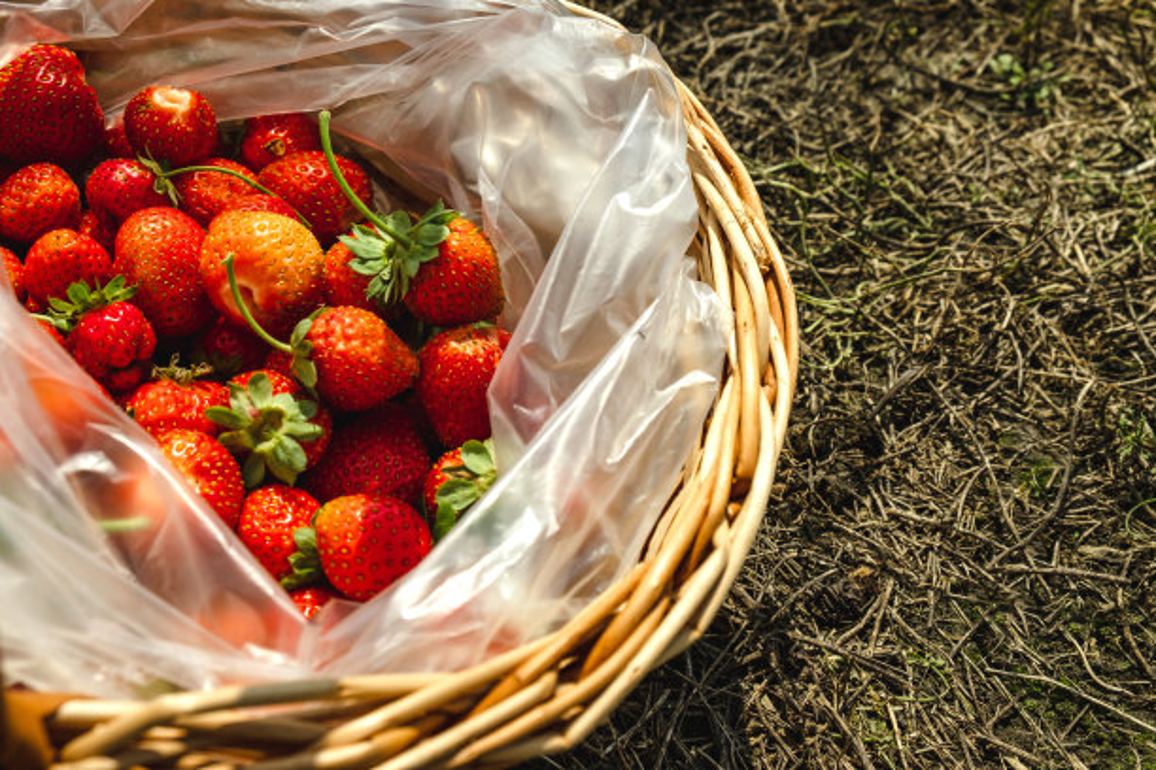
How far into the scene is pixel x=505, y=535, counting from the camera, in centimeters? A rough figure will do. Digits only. 35
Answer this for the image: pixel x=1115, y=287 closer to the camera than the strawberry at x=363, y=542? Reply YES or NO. NO.
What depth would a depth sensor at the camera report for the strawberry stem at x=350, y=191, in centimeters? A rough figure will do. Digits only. 41
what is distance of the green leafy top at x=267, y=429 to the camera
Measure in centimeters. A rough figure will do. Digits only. 40
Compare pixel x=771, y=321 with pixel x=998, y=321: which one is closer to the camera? pixel x=771, y=321
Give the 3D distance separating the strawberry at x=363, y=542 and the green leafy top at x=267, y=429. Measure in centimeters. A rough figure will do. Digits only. 4
